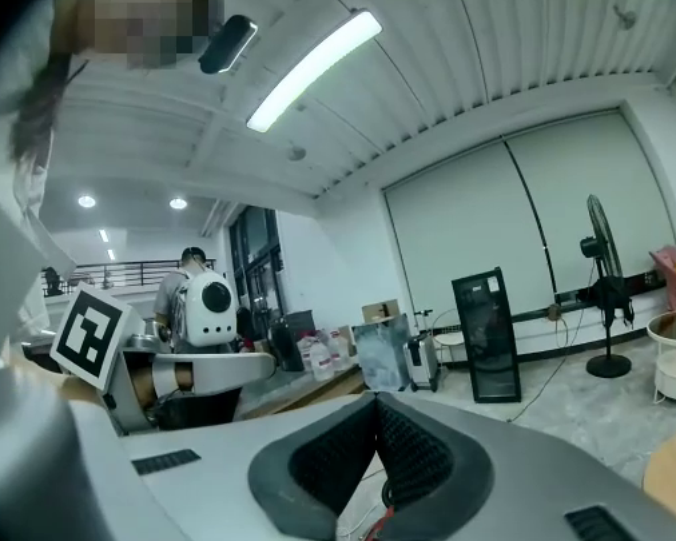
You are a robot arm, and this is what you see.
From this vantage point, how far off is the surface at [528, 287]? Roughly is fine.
163cm.
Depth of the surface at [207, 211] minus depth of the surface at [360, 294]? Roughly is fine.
357cm.
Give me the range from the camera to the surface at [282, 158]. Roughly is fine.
241cm.
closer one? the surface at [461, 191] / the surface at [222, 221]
The surface at [461, 191].
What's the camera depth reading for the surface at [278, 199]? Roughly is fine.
292cm.
